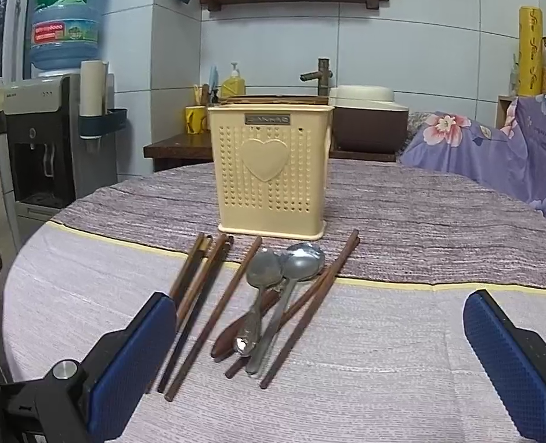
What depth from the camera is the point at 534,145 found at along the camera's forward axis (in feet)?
2.96

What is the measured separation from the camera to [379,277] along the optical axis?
0.34 metres

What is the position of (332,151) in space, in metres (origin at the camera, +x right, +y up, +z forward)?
(0.167, 0.201, 0.994)

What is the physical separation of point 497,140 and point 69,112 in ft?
4.21

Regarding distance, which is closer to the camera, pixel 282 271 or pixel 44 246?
pixel 282 271

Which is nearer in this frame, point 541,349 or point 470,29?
point 541,349

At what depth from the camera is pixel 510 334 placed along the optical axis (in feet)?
0.25

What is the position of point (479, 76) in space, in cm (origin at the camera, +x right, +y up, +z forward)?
(83.9, 59.0, 119.9)

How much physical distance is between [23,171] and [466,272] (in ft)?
4.25

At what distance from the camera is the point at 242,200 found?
1.430ft

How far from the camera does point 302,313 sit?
0.29 m

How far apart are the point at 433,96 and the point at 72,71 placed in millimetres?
1343

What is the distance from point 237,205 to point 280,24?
1.17m

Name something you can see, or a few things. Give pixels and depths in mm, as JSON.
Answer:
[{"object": "cream perforated utensil holder", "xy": [270, 179], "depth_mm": 413}, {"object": "round table", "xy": [347, 398], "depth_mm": 202}]

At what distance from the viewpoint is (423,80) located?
126.5cm

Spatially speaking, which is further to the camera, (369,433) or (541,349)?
(369,433)

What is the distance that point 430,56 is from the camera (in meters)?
1.22

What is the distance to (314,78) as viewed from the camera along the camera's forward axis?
1.24 metres
